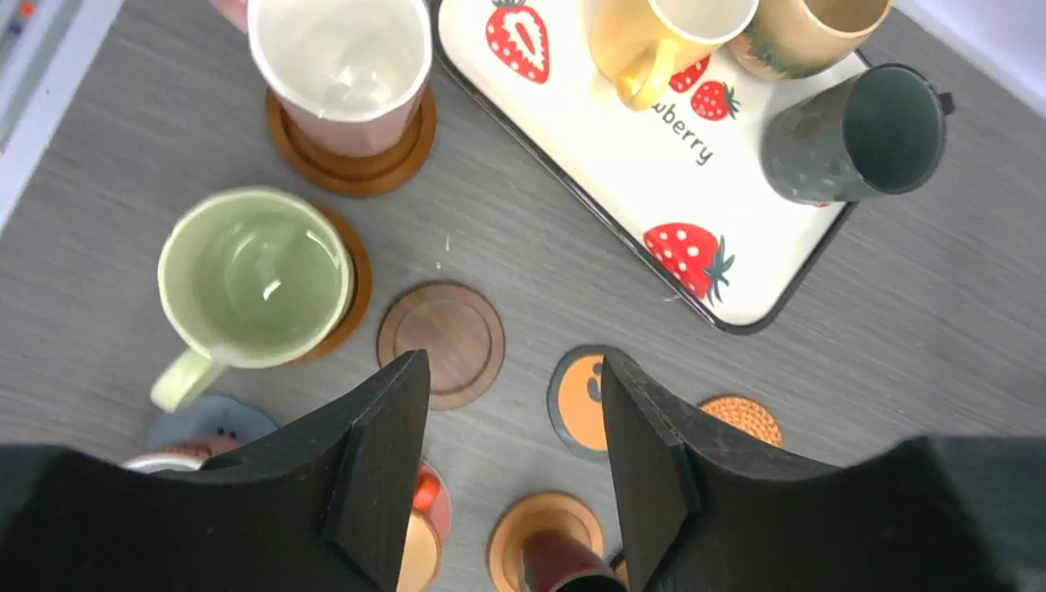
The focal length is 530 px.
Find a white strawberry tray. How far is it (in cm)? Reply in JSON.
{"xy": [663, 172], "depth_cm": 41.8}
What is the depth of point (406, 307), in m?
0.368
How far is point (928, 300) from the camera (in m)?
0.493
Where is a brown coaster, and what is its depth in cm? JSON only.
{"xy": [440, 320], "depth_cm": 37.5}
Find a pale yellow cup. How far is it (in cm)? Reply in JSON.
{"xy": [651, 36], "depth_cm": 31.6}
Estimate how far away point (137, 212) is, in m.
0.331
